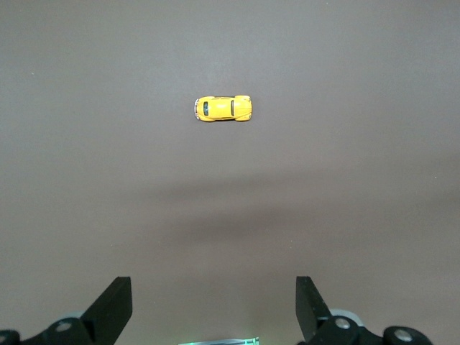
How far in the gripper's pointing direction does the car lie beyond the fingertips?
14.6 in

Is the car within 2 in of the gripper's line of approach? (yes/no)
no

